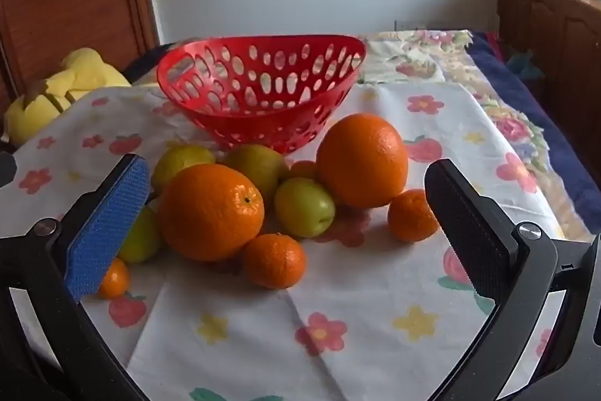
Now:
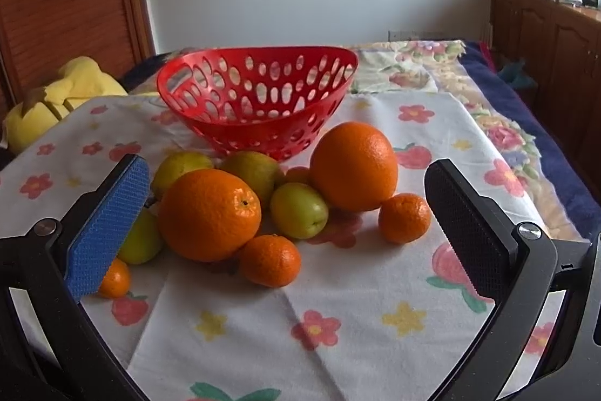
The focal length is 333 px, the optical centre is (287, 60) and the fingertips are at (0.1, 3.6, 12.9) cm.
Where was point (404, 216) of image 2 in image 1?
[415, 213]
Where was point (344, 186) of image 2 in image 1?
[352, 181]
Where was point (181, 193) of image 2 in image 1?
[181, 190]
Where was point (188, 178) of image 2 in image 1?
[189, 173]
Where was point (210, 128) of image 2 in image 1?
[212, 121]
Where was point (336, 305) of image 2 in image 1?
[344, 308]
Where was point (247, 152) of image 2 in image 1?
[251, 145]
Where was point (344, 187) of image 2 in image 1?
[352, 182]
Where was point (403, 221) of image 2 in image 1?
[414, 219]
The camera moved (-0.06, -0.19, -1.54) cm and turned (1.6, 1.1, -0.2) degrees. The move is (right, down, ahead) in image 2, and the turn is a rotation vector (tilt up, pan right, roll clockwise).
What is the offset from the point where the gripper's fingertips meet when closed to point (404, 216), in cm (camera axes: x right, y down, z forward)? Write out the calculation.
Same point in image 1: (415, 213)
Lens distortion: too large to triangulate
Depth ≈ 23.6 cm
Right of the camera ≈ 9.4 cm
Down from the camera ≈ 12.5 cm
From the fingertips = (right, down, depth) − fingertips = (9.4, 12.5, 23.6) − (0.1, 3.6, 12.9) = (9.3, 8.9, 10.7) cm
Between the fingers? no
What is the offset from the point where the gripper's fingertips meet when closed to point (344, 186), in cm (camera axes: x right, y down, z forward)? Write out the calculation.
Same point in image 1: (352, 181)
Lens distortion: small
Without the rotation = (352, 181) rotated by (-1.6, -1.1, 0.2) degrees = (346, 191)
Parallax in y = 191 − 186 = 5 px, too small to triangulate
Depth ≈ 26.2 cm
Right of the camera ≈ 4.7 cm
Down from the camera ≈ 10.5 cm
From the fingertips = (right, down, depth) − fingertips = (4.7, 10.5, 26.2) − (0.1, 3.6, 12.9) = (4.6, 6.9, 13.3) cm
Between the fingers? no
